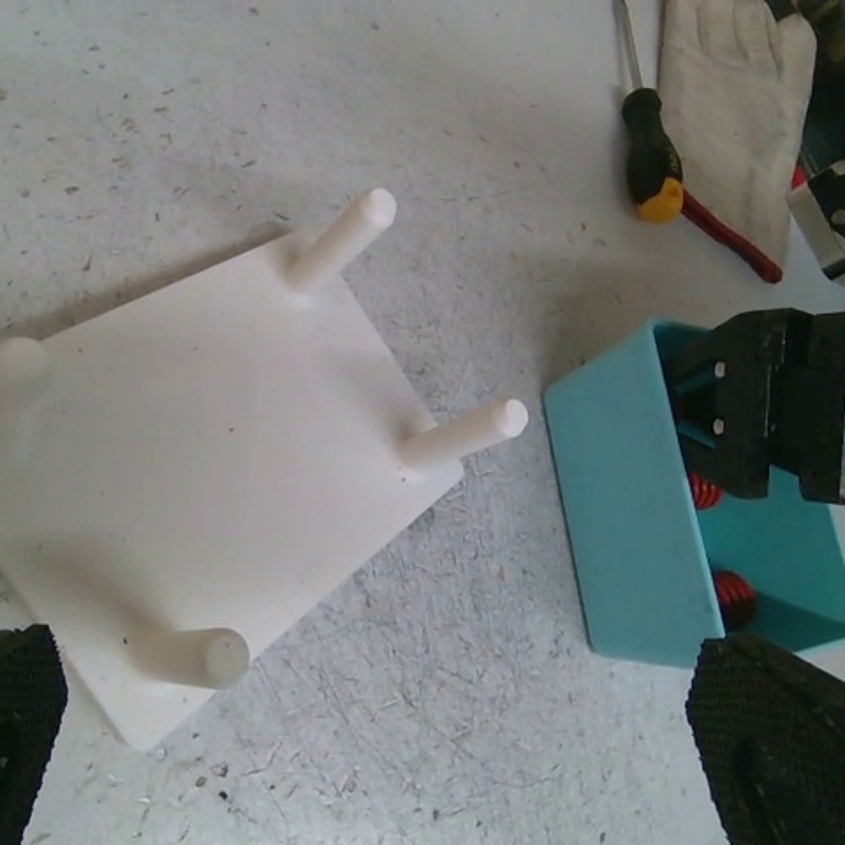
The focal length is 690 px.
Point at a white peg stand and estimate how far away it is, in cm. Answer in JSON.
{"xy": [175, 470], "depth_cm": 22.0}
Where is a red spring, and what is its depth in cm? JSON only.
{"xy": [738, 599], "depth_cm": 33.0}
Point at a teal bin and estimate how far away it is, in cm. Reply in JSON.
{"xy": [643, 546], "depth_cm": 28.0}
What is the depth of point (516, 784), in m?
0.27
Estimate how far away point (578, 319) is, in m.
0.37
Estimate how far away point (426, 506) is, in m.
0.27
